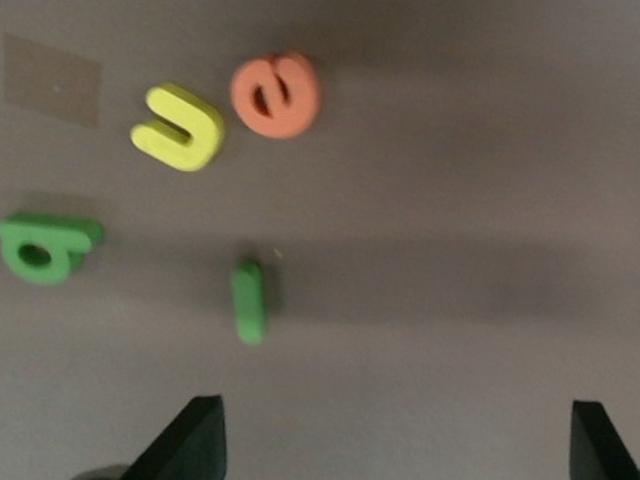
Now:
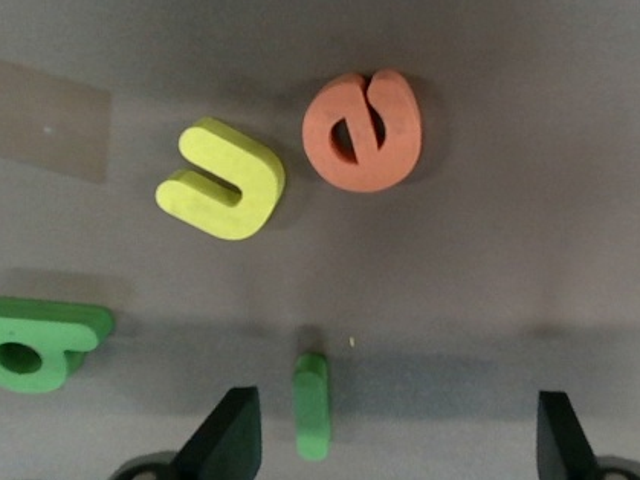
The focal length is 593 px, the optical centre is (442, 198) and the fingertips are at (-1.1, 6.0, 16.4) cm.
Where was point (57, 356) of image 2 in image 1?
[62, 256]
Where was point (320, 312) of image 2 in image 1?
[252, 227]
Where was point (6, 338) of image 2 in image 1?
[26, 241]
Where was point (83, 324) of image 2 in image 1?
[81, 232]
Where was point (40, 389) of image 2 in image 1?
[50, 280]
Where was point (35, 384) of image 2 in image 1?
[47, 277]
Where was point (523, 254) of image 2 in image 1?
[402, 186]
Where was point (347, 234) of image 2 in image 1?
[270, 169]
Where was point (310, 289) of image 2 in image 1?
[245, 209]
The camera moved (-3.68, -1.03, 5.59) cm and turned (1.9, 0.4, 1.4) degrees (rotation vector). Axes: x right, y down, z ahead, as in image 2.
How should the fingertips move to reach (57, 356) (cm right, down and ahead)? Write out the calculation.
Match in image 1: (62, 256)
Lens distortion: small
With the camera's turn undone = (62, 256) rotated by (-1.9, -0.4, -1.4) degrees = (56, 286)
Shift in y = 286 - 356 = -70 px
Pixels from centre = 286 - 198 = 88 px
Depth = (focal length * move down - pixels from centre * move ahead) / shift = (593 * (-1.03) - 88 * 5.59) / (-70) = (-610.79 - 491.92) / (-70) = -1102.71 / (-70) = 15.8 cm
Right of the camera ~ -10.4 cm
Down from the camera ~ 4.3 cm
From the fingertips = (right, down, depth) - fingertips = (-10.4, 4.3, 15.8) - (-1.1, 6.0, 16.4) = (-9.3, -1.7, -0.6) cm
Between the fingers? no
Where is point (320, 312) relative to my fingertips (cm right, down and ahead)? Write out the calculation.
Match in image 1: (252, 227)
Lens distortion: small
With the camera's turn undone = (252, 227) rotated by (-1.9, -0.4, -1.4) degrees = (248, 252)
Shift in x = 248 - 320 = -72 px
Pixels from centre = 248 - 442 = -194 px
Depth = (focal length * move right - pixels from centre * move ahead) / shift = (593 * (-3.68) - (-194) * 5.59) / (-72) = (-2182.24 - (-1084.46)) / (-72) = -1097.78 / (-72) = 15.2 cm
Right of the camera = (x - centre x) * depth / focal length = (320 - 442) * 15.2 / 593 = -3.1 cm
Down from the camera = (y - centre y) * depth / focal length = (312 - 198) * 15.2 / 593 = 2.9 cm
From the fingertips = (right, down, depth) - fingertips = (-3.1, 2.9, 15.2) - (-1.1, 6.0, 16.4) = (-2.0, -3.1, -1.2) cm
Between the fingers? no
